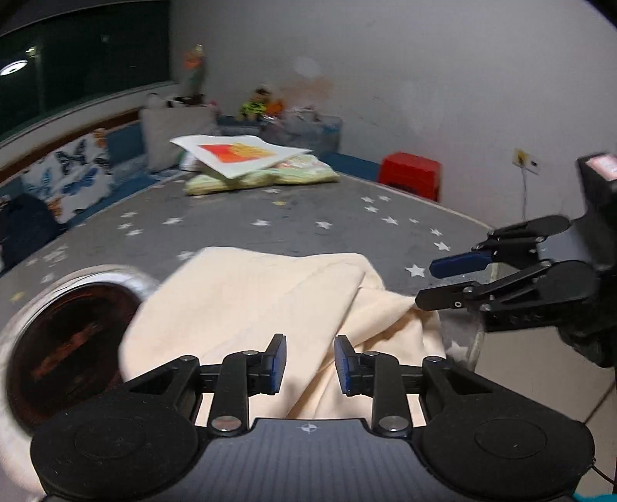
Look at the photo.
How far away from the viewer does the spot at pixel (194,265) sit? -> It's 30.3 cm away.
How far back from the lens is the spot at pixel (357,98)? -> About 149.5 cm.
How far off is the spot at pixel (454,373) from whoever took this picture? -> The spot at pixel (454,373) sits about 8.3 cm away.
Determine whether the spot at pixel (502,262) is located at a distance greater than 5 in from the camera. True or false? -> true
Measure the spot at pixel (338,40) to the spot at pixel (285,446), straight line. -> They're about 194.1 cm apart.
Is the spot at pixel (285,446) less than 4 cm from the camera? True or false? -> false
